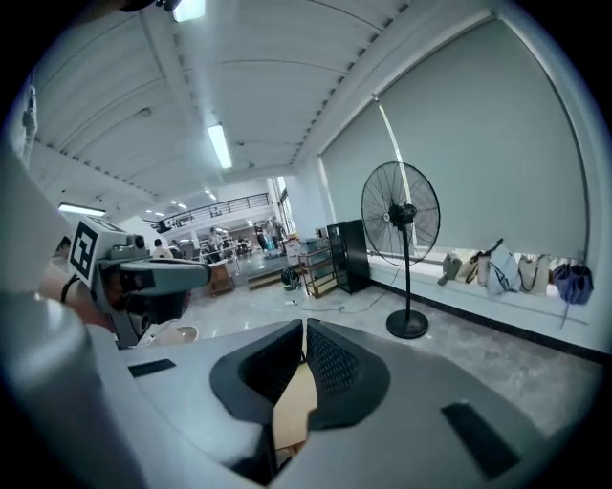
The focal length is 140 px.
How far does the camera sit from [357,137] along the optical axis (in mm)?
1815

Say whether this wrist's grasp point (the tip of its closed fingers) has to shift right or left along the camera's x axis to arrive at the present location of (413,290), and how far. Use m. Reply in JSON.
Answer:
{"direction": "right", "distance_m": 1.294}

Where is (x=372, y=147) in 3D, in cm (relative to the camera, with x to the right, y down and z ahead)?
(91.0, -139.7, 166.1)

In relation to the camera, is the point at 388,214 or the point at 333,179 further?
the point at 333,179

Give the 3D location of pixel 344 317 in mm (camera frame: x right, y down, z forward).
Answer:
(451, 845, 1596)

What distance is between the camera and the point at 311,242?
297.4cm

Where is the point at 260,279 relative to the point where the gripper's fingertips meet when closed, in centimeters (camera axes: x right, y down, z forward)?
(-114.9, 74.0, 330.5)

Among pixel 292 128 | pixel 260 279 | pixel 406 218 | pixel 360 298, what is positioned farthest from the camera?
pixel 260 279

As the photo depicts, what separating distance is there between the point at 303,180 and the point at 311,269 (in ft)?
8.331

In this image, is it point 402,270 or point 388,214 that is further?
point 402,270

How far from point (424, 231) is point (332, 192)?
2.334 metres

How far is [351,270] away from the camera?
2.019 meters

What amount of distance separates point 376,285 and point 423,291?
0.804 metres

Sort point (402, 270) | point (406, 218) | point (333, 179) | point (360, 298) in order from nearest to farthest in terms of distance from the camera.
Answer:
1. point (406, 218)
2. point (402, 270)
3. point (360, 298)
4. point (333, 179)

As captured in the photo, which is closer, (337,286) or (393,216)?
(393,216)

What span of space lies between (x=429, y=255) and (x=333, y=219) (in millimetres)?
2063

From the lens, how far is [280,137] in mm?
2377

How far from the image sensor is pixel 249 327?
68.95 inches

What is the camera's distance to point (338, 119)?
1.820 metres

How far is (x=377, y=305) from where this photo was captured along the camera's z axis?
165.9cm

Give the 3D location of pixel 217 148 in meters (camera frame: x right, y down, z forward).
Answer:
(-1.325, -1.467, 1.665)

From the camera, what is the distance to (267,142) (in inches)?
96.12

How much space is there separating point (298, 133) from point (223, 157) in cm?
151.6

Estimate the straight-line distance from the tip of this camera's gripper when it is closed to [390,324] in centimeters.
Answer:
158.0

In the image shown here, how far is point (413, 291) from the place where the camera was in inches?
57.80

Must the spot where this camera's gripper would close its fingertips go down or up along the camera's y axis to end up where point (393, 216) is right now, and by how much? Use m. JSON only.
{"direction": "up", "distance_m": 0.297}

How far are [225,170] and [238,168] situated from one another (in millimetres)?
332
